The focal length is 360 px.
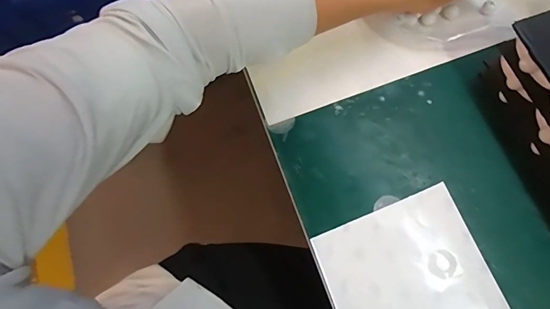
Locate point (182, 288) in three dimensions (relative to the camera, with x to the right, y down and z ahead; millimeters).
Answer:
(-98, 147, 439)

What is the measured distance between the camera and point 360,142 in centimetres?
35.6

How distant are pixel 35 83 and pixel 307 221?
220 millimetres

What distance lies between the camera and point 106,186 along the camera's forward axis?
1.375 metres

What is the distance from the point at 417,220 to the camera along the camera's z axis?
1.060 ft

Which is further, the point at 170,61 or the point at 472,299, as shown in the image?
the point at 472,299

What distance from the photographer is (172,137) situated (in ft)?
4.550

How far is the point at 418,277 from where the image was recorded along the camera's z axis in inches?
12.12

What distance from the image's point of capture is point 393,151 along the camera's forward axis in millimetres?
349

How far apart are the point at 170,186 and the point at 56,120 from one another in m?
1.262

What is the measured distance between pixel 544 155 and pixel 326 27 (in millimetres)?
245

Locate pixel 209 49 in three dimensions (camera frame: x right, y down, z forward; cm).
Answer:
(-5.0, -8.4, 29.7)

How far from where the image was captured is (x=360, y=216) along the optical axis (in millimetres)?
332

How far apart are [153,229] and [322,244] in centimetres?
123.0

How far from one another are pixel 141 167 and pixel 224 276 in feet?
3.247

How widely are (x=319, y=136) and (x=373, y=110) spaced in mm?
63

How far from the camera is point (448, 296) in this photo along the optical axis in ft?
0.982

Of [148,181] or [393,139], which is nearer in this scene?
[393,139]

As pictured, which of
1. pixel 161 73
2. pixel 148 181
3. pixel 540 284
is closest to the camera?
pixel 161 73

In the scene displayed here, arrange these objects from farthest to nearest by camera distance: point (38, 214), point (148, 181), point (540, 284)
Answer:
point (148, 181) → point (540, 284) → point (38, 214)

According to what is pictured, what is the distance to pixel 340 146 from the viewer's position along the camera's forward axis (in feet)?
1.172

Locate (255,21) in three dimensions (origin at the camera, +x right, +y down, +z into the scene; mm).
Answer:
(-15, -109, 298)

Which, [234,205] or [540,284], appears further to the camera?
[234,205]
